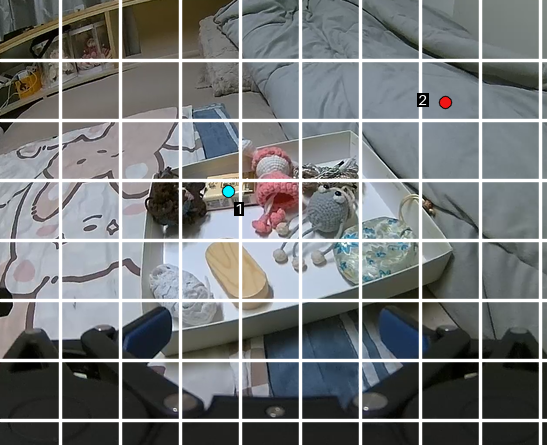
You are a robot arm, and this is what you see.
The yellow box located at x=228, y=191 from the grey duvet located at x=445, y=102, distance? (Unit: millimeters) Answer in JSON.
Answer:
{"value_mm": 342}
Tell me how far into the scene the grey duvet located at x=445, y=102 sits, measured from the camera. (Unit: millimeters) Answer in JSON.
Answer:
{"value_mm": 403}
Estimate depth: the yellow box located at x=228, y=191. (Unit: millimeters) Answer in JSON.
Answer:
{"value_mm": 435}
